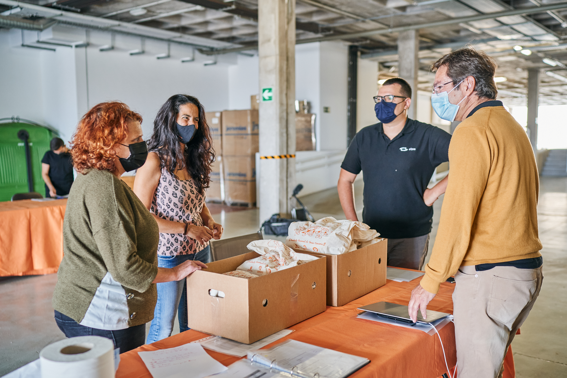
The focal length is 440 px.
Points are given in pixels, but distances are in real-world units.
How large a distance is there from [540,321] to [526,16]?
263 inches

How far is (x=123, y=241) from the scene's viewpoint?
4.31 ft

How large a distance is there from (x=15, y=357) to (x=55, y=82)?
7.09 meters

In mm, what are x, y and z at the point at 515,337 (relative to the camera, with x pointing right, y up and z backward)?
(1681, -1079, -3182)

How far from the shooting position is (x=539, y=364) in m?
2.77

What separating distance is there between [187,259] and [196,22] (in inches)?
303

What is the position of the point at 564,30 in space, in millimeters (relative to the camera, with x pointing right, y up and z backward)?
(6045, 3419, -9430)

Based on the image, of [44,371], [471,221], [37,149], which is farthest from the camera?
[37,149]

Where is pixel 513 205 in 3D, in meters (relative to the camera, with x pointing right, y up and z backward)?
(0.71, -0.05, -1.36)

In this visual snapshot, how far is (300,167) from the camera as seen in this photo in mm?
9250

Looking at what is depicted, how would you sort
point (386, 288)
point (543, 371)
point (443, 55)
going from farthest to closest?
point (543, 371)
point (386, 288)
point (443, 55)

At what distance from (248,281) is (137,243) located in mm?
430

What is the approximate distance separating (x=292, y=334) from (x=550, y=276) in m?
4.19

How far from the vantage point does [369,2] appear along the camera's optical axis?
25.2ft

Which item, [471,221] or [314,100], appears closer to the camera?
[471,221]

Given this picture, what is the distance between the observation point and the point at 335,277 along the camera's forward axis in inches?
63.8

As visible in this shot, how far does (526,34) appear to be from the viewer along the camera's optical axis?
909cm

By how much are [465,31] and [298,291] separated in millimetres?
9969

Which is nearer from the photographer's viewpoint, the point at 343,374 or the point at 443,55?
the point at 343,374

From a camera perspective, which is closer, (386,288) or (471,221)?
(471,221)

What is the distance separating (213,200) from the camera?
9.56 metres

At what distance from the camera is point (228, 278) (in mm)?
1293

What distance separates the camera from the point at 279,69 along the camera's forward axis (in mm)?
5887
